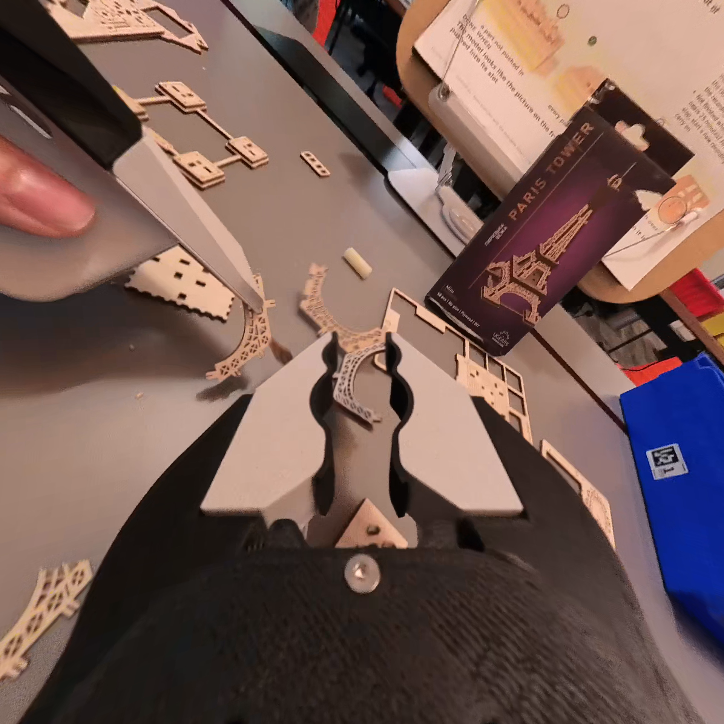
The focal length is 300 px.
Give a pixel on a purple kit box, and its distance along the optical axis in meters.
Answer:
(548,250), 0.256 meters

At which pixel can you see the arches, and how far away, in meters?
(352,378), 0.189 meters

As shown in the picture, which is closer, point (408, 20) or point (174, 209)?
point (174, 209)

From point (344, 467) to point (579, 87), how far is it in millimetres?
354

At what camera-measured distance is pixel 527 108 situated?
0.852 ft

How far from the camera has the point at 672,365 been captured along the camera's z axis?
241.4cm

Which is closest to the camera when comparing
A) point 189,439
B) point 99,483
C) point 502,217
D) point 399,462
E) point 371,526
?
point 399,462

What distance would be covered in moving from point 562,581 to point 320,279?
20.3 cm

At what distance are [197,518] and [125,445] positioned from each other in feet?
0.266

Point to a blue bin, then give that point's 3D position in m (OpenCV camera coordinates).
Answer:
(681, 470), at (0.332, 0.112, 0.315)

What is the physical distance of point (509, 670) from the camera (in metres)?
0.040

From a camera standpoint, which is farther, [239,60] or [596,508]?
[239,60]

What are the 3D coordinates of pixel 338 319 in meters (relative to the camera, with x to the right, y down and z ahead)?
(-0.017, -0.030, 0.213)

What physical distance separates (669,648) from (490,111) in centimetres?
45.1

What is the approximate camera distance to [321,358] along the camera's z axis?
0.110 m

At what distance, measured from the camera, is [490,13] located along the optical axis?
0.250 metres

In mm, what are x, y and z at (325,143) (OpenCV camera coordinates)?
(-40, -239, 332)

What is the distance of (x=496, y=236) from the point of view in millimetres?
259

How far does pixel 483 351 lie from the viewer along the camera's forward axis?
294 millimetres

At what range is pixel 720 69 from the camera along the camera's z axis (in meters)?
0.236
